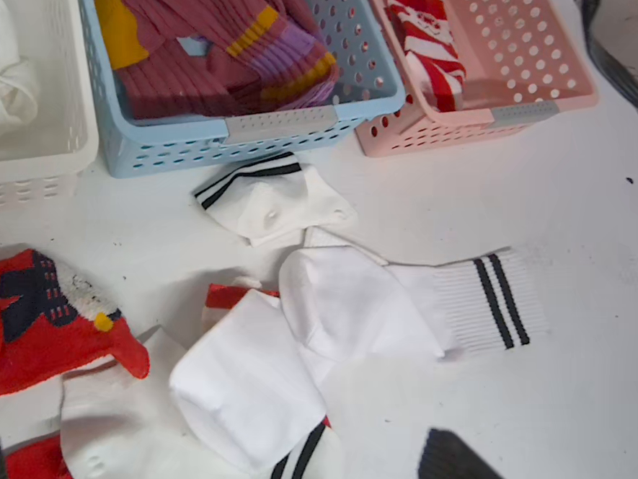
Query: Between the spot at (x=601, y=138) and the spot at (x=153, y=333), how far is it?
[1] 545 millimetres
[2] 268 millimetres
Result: 1
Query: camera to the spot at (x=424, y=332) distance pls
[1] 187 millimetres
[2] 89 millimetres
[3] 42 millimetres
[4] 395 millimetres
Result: 4
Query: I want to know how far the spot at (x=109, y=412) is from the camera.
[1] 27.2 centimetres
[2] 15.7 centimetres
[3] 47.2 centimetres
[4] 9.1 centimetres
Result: 1
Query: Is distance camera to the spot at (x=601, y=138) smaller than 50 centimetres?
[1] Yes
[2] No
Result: 2
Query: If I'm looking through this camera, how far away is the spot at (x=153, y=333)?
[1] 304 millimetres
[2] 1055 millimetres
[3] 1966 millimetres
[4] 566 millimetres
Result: 1
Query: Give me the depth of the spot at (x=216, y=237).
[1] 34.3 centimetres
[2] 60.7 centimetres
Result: 1
